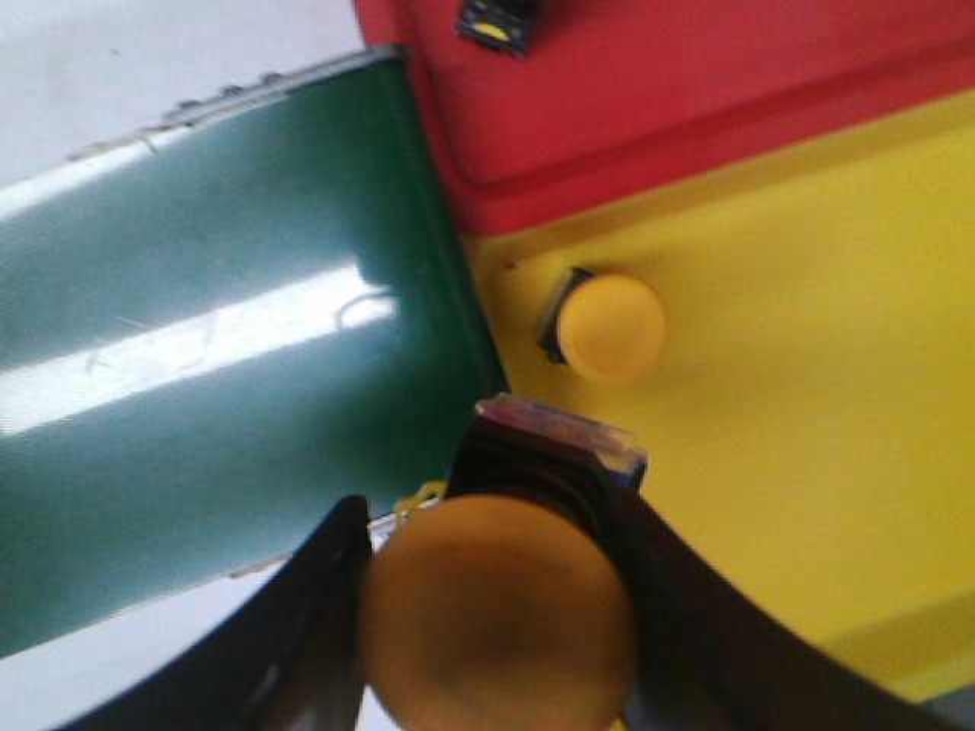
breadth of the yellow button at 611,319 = 1.5 in
